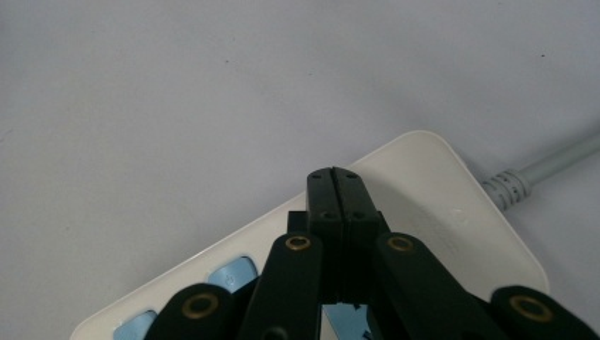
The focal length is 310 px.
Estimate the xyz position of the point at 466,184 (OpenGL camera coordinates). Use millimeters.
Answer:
(57, -5, -104)

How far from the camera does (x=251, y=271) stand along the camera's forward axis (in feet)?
0.362

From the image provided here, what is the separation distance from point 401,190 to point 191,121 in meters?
0.116

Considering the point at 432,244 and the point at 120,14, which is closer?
the point at 432,244

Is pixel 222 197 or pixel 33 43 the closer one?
pixel 222 197

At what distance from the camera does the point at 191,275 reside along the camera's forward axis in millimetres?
116

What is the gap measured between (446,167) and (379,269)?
0.058 metres

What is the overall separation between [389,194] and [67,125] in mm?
192

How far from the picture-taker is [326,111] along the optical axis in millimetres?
152

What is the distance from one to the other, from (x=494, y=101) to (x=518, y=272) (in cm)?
7.7

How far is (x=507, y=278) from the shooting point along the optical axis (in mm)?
95

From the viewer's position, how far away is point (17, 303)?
0.162m

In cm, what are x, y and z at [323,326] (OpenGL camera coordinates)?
(0.8, -5.1, -10.0)

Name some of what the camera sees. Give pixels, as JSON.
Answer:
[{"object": "cable", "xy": [552, 166]}]

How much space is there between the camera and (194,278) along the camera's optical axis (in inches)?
4.55

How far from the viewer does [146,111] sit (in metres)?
0.174

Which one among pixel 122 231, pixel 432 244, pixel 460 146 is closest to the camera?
pixel 432 244

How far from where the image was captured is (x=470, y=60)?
0.470ft
